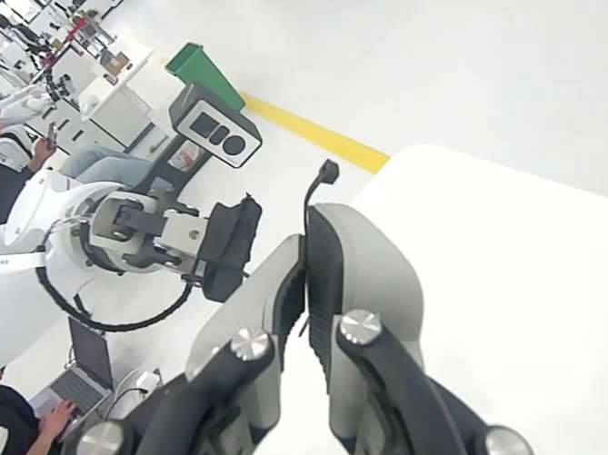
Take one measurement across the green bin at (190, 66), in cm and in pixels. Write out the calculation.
True span ≈ 49.3 cm
Opposite edges: (177, 53), (244, 103)
Apparent span = sqrt((244 - 177)^2 + (103 - 53)^2) = 84 px
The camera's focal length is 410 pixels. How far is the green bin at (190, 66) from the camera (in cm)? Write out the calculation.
Depth = focal length * true span / apparent span = 410 * 49.3 / 84 = 240.6 cm
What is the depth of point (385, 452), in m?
0.076
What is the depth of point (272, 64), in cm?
284.9
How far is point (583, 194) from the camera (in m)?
0.399
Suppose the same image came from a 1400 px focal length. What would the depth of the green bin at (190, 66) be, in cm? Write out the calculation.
Depth = focal length * true span / apparent span = 1400 * 49.3 / 84 = 821.7 cm
